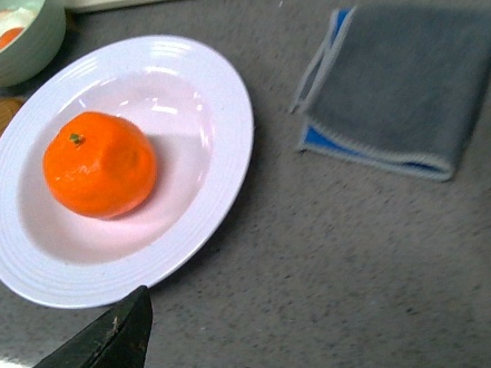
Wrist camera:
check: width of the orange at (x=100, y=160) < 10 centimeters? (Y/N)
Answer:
Y
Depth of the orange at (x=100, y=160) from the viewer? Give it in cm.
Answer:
29.1
